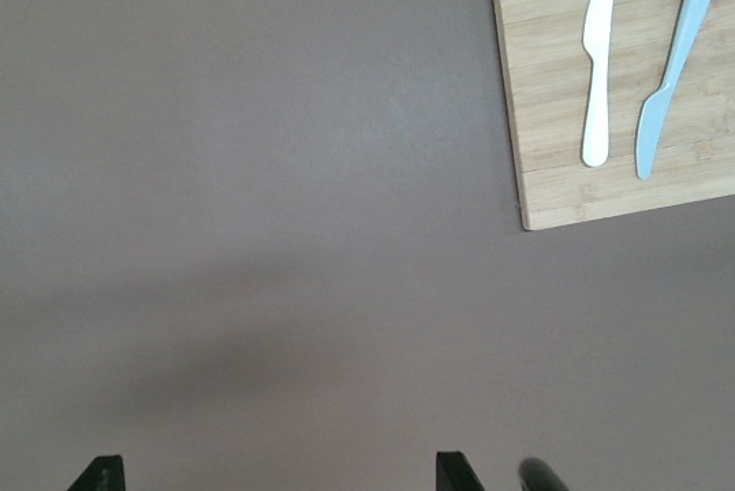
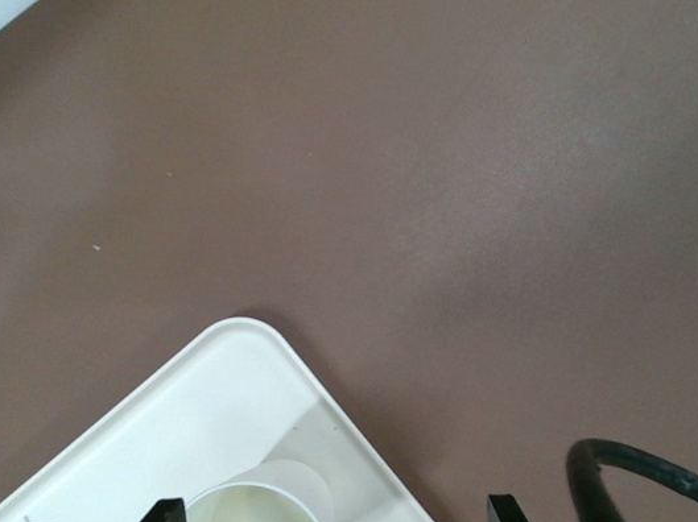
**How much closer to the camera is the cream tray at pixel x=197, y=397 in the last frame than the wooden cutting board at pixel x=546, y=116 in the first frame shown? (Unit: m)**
0.170 metres

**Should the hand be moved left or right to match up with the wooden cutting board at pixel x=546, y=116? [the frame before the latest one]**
right

